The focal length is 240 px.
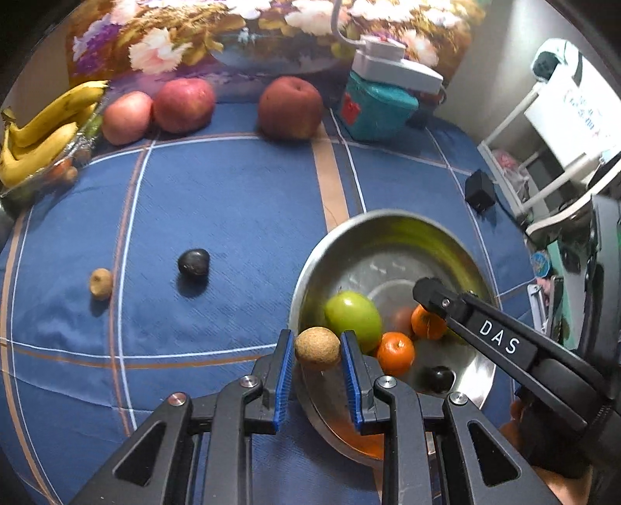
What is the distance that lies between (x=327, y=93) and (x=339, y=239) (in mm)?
252

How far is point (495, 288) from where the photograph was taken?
270 millimetres

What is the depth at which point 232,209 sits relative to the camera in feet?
0.67

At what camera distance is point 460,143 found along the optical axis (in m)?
0.39

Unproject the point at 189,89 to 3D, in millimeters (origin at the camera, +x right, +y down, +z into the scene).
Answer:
(-139, -204, 177)

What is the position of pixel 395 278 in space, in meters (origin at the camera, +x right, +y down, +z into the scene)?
(0.080, 0.006, 0.227)

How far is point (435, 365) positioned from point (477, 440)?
0.18 m

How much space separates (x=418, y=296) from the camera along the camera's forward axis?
0.17 meters

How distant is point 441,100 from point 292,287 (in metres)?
0.40

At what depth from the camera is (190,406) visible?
63mm

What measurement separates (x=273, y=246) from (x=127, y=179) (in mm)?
185

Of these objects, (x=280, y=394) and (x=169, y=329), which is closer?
(x=280, y=394)

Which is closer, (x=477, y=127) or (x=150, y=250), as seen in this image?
(x=150, y=250)

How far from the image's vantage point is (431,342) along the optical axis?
215 millimetres

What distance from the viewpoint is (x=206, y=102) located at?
197 millimetres

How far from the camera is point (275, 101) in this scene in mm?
199

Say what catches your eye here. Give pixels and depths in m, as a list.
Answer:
- metal bowl (388, 218): 0.209 m
- blue cloth (233, 202): 0.207 m
- small brown kiwi (317, 347): 0.120 m

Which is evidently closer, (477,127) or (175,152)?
(175,152)
